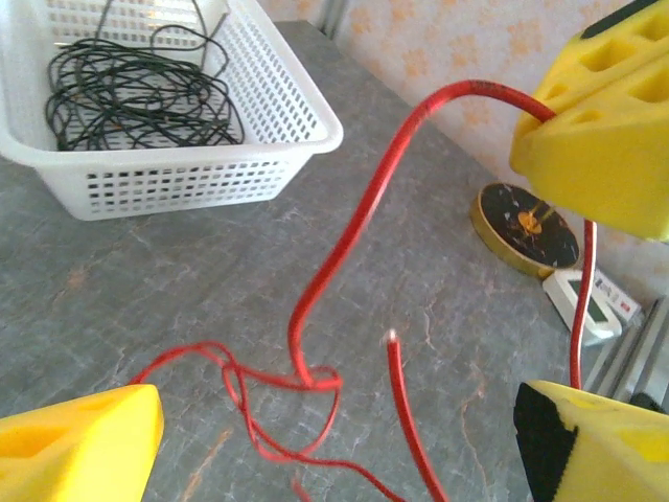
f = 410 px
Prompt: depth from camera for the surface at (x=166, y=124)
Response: approximately 448 mm

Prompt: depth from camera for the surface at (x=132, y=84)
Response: approximately 471 mm

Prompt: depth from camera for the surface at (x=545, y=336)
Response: approximately 449 mm

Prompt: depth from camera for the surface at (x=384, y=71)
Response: approximately 770 mm

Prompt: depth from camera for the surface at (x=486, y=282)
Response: approximately 472 mm

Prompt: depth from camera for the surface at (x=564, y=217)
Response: approximately 628 mm

